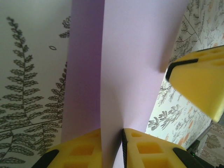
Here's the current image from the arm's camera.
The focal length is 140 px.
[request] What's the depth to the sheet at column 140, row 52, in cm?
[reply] Approximately 9.8 centimeters.
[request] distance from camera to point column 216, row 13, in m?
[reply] Approximately 0.196 meters.
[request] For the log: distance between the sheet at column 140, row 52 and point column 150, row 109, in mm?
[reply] Approximately 72 millimeters.
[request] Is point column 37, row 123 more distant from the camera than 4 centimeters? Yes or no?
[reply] Yes.
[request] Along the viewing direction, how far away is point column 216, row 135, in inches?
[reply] Approximately 23.2 inches.
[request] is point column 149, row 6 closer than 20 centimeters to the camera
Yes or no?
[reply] Yes.
